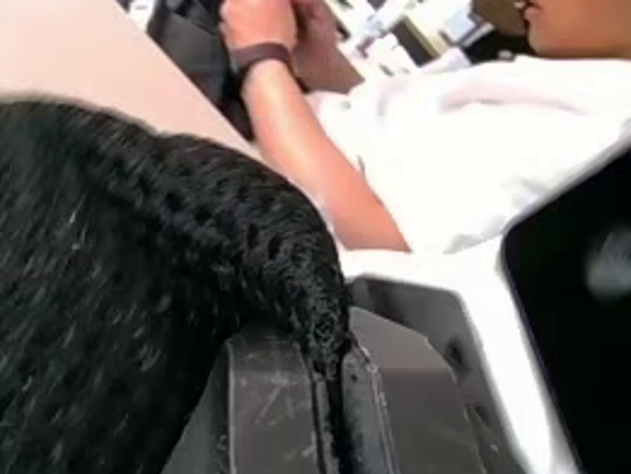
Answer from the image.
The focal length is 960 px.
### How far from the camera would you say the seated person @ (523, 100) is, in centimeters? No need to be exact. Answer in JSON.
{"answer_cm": 89}

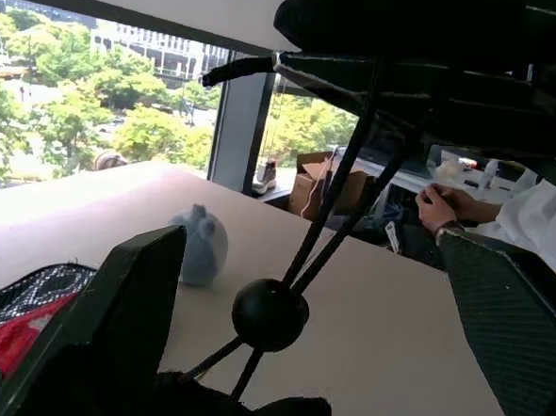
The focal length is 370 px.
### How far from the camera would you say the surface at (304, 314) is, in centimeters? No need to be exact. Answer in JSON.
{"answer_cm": 11}

